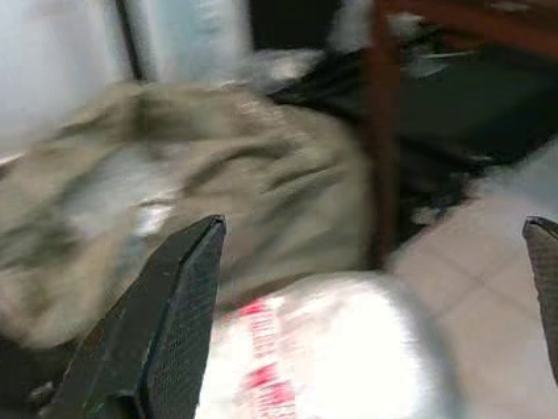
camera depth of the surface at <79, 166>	85.2 centimetres
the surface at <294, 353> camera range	73.7 centimetres
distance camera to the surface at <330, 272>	89.9 centimetres
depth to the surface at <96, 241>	73.2 centimetres
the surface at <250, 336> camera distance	78.0 centimetres
